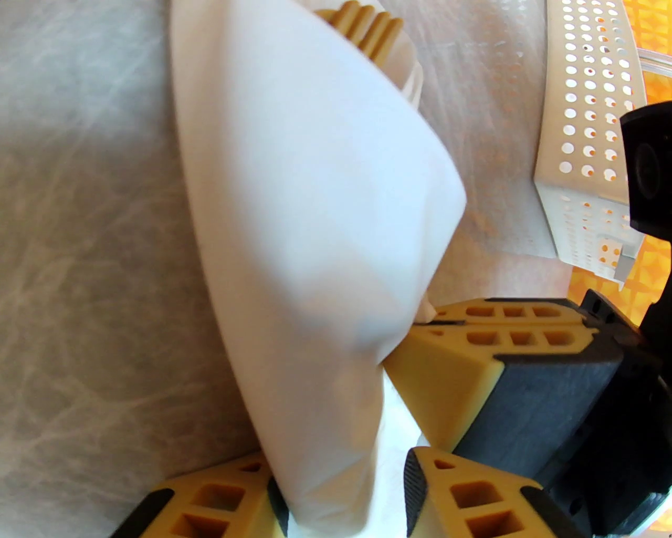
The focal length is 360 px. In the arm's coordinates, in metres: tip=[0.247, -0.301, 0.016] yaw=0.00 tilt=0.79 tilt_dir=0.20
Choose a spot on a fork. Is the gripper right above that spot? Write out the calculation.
Fork: at (350, 21)
Spot straight below the gripper: (305, 433)
Gap right in the image ≈ 0.002 m
Gap up in the image ≈ 0.103 m
Image right, in the arm's axes = (cos(yaw), sin(yaw)) = (cos(0.00), sin(0.00)) = (1.000, 0.000)
Image up, in the arm's axes = (-sin(yaw), cos(yaw)) = (0.000, 1.000)
Move = gap right × image right + gap up × image up = 0.002 × (1.000, 0.000) + 0.103 × (0.000, 1.000) = (0.002, 0.103) m
Target = tip + move = (0.247, -0.301) + (0.002, 0.103) = (0.249, -0.198) m
Length of the move = √(0.002² + 0.103²) = 0.103 m
Lined up (within 0.02 m)? 0.103 ≥ 0.02, so no
